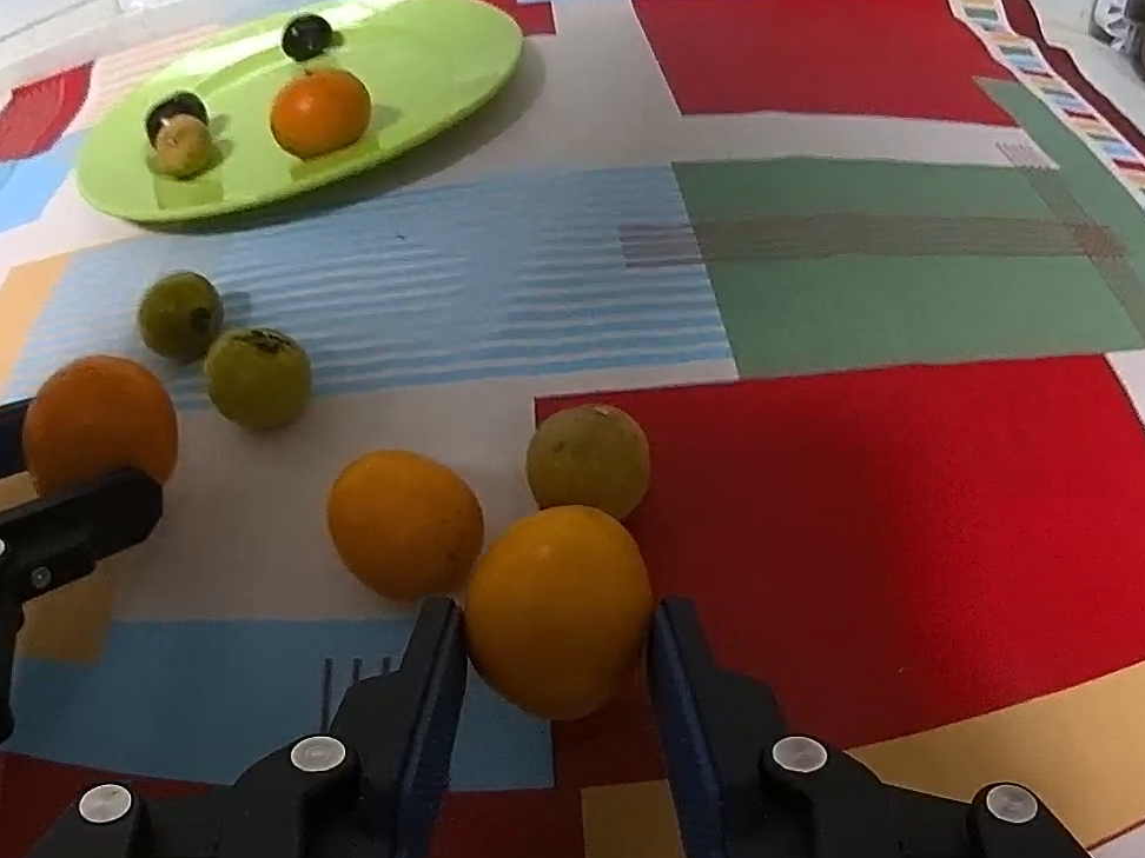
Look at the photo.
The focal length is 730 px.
> Sweeping a ruler's edge top-to-bottom across the picture, which object does it meet first, the green fruit at (253, 370) or the orange at (561, 587)?
the green fruit
> If the orange at (561, 587) were shoved sideways into the green fruit at (253, 370), which side of the orange at (561, 587) would take the hit, left or right, as the camera sees it?
left
> Is it correct to say that the orange at (561, 587) sits farther from the camera than the green fruit at (253, 370)?
no
> So that the arms' paths don't cross, which object should the left-hand arm in the image handle, the green fruit at (253, 370) or the orange at (561, 587)?
the green fruit
> If a waterline drawn on the image rose steadily from its bottom edge, which of the orange at (561, 587) or the green fruit at (253, 370) would it reach last?
the green fruit
> In a depth map from this camera where larger values mean farther, would the green fruit at (253, 370) have a smaller value than the orange at (561, 587)?
no
